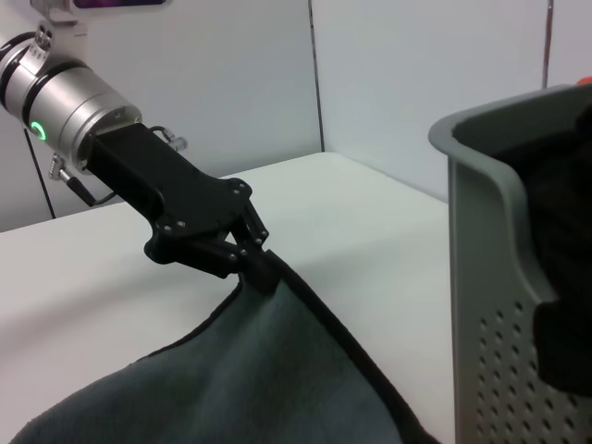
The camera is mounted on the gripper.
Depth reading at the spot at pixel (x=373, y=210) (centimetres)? about 66.8 centimetres
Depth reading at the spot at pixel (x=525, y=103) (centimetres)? about 28.9 centimetres
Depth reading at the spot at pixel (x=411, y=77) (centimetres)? about 65.9 centimetres
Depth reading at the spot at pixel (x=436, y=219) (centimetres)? about 63.2 centimetres
